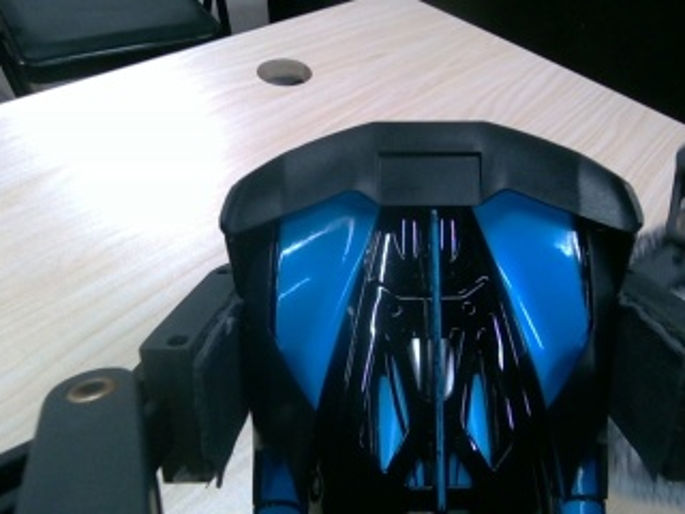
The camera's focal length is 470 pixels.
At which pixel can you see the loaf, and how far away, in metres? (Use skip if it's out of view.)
skip
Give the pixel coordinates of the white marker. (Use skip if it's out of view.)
skip
Would you say the glossy blue-and-black toy car @ (424, 279) lies more than 0.1 m from where the camera is? Return a boolean. (Use skip if it's out of view.)
false
Point to the can. (Use skip if it's out of view.)
skip
